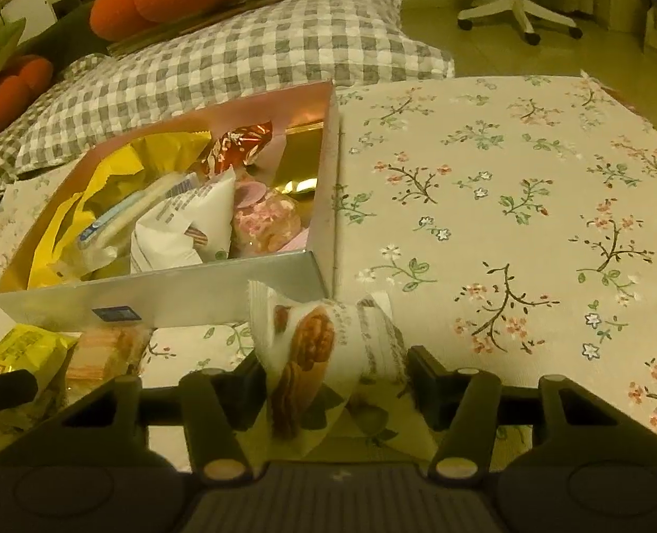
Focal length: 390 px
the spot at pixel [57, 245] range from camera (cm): 23.8
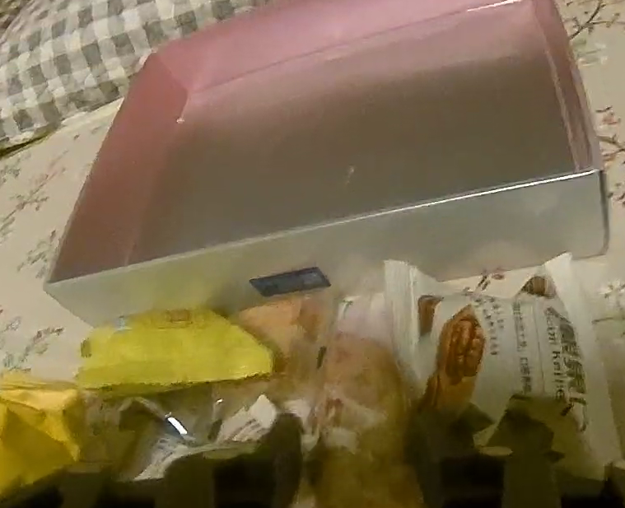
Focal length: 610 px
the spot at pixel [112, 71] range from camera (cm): 46.7
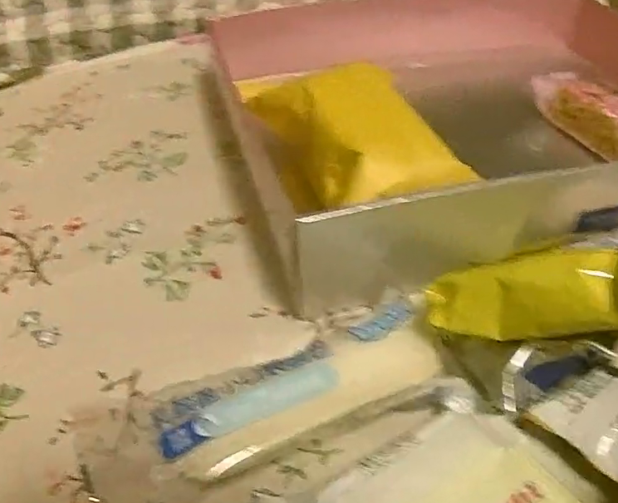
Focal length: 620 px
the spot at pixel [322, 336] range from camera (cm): 21.7
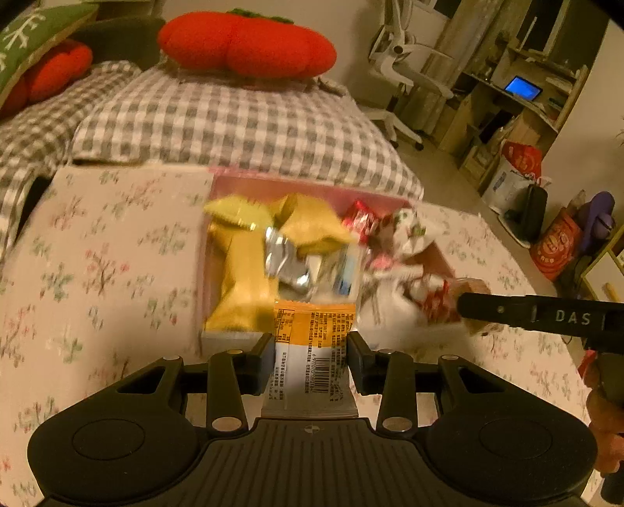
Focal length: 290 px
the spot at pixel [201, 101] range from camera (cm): 36.1
